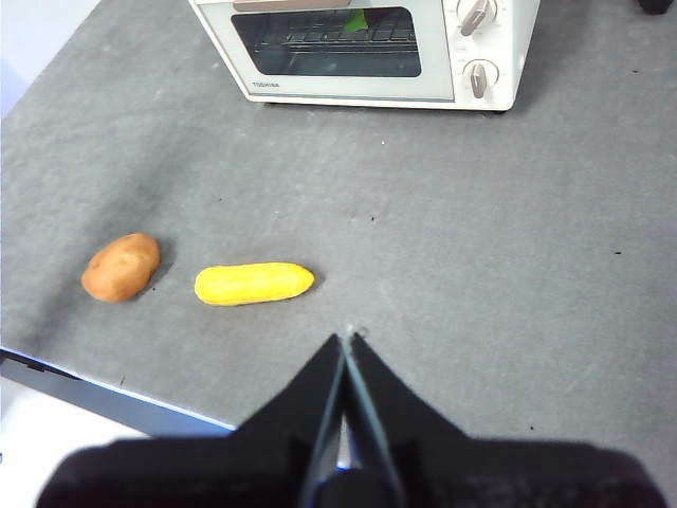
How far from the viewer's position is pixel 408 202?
0.544 m

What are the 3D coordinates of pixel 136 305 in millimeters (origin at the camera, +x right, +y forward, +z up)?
(-252, 575, -63)

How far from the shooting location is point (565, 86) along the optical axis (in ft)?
1.861

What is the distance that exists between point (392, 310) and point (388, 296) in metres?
0.017

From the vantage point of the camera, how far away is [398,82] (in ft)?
1.825

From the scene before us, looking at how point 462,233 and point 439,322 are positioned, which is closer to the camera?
point 439,322

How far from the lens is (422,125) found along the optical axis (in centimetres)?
59.8

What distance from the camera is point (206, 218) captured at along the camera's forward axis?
617 mm

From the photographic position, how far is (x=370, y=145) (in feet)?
1.980

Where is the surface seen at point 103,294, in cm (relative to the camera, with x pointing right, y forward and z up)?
(-27.9, 54.8, -4.8)

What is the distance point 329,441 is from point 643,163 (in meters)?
0.512

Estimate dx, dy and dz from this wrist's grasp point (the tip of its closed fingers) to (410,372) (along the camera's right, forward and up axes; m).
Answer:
(0.060, 0.313, -0.086)

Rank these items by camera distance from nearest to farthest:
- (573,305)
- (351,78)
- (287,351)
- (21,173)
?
(573,305)
(287,351)
(351,78)
(21,173)

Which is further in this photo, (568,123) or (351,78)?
(351,78)

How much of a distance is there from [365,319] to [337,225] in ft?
0.407

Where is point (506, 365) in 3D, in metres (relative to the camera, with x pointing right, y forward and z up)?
(0.142, 0.426, -0.101)

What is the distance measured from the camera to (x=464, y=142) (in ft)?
1.857

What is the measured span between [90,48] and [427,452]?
1.094 meters

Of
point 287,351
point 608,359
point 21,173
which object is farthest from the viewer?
point 21,173

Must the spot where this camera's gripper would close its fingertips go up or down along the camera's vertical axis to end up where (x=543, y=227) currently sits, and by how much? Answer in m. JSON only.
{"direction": "up", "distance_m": 0.052}

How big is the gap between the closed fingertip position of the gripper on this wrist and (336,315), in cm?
36.6

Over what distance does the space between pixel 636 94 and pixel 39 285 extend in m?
0.770

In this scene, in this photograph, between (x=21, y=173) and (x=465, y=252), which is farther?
(x=21, y=173)

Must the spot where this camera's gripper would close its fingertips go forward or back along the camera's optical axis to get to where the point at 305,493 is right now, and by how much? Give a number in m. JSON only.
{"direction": "back", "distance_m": 0.060}

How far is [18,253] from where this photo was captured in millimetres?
682

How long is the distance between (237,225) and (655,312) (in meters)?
0.451

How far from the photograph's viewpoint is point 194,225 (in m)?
0.617
